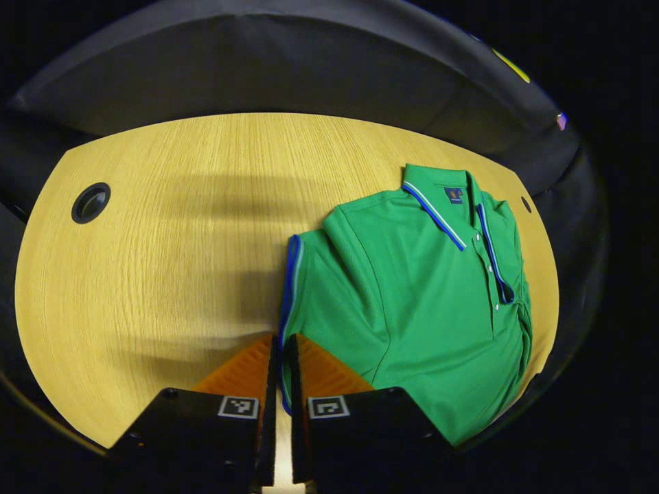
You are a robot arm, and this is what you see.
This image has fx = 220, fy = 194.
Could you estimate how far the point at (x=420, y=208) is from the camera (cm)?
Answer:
22.3 centimeters
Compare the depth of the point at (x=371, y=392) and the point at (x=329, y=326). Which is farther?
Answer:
the point at (x=329, y=326)
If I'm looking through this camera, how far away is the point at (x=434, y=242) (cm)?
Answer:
20.9 centimeters
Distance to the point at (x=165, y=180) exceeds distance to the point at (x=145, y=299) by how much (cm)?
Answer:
4.1 centimeters
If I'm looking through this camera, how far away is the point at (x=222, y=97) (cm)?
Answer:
18.7 centimeters
